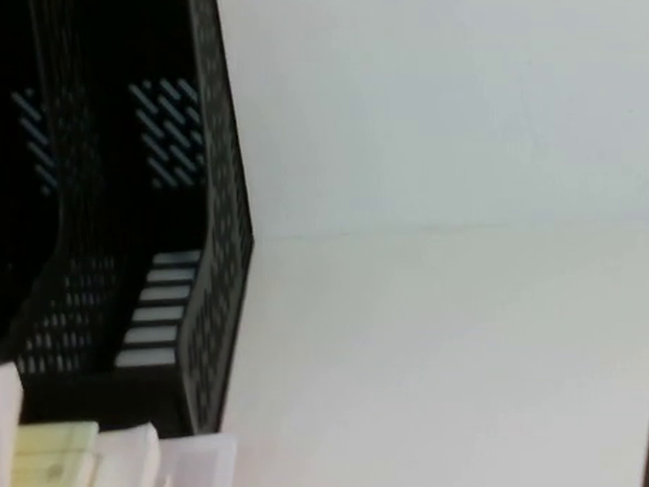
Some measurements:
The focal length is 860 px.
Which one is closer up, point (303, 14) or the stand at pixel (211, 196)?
The stand at pixel (211, 196) is closer to the camera.
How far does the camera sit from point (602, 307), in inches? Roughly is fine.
Point (602, 307) sits about 22 inches away.
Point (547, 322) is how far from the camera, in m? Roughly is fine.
Estimated at 0.56 meters.
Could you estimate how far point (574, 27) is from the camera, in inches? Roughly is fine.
Roughly 23 inches from the viewpoint.
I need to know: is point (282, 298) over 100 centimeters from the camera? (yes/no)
No.
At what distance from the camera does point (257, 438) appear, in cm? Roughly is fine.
Its depth is about 49 centimeters.
